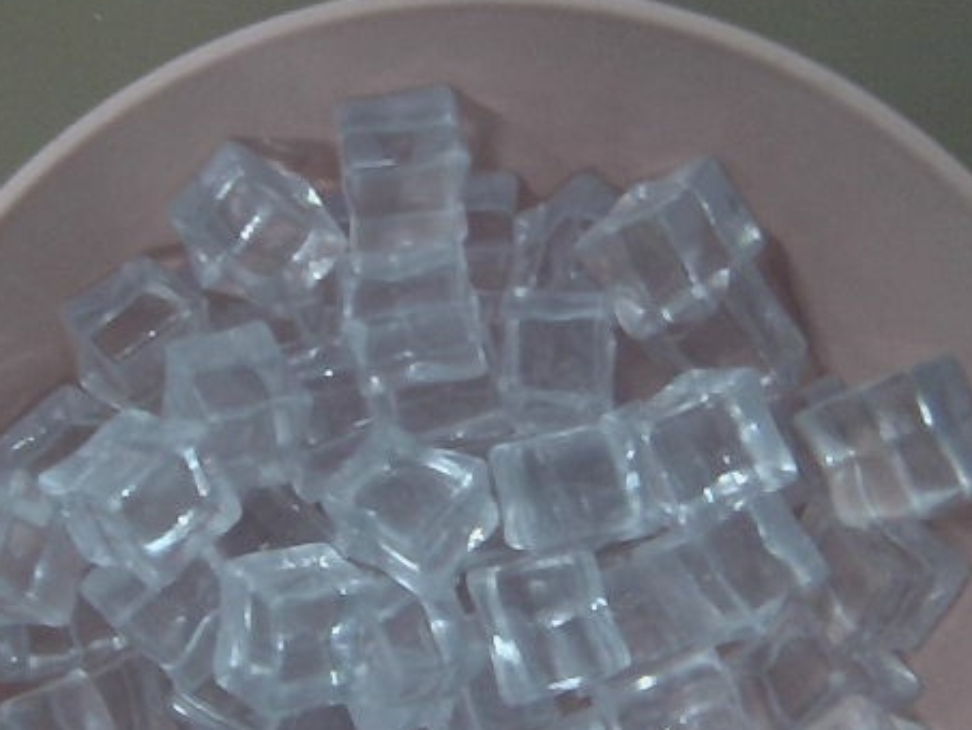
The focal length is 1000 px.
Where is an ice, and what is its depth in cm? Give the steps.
Location: (902, 443)
Opposite edges: (874, 381), (934, 516)
Size in the image = √((934 − 874)² + (516 − 381)²) = 148 px
Physical size ≈ 2.7 cm
Distance = focal length × physical size ÷ size in the image = 1000 × 2.7 ÷ 148 = 18.2 cm
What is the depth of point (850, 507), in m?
0.19
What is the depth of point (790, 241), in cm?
19.3
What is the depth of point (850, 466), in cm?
19.1
